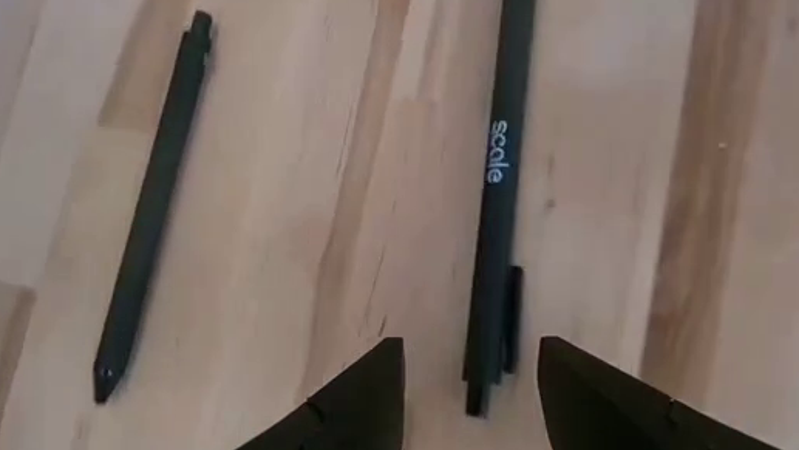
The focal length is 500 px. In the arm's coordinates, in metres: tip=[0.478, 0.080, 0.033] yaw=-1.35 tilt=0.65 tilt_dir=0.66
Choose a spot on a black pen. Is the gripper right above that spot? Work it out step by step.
Black pen: pixel (121, 328)
Spot straight below the gripper: (505, 361)
Offset right in the picture ≈ -0.137 m
Offset up in the picture ≈ 0.012 m
Picture right, in the arm's axes = (cos(yaw), sin(yaw)) = (cos(-1.35), sin(-1.35)) = (0.219, -0.976)
Picture up, in the arm's axes = (-sin(yaw), cos(yaw)) = (0.976, 0.219)
Move = offset right × picture right + offset up × picture up = -0.137 × (0.219, -0.976) + 0.012 × (0.976, 0.219) = (-0.018, 0.136) m
New position = tip + move = (0.478, 0.080) + (-0.018, 0.136) = (0.460, 0.216) m
Distance to move = √((-0.018)² + 0.136²) = 0.137 m
Lined up (within 0.02 m)? 0.137 ≥ 0.02, so no
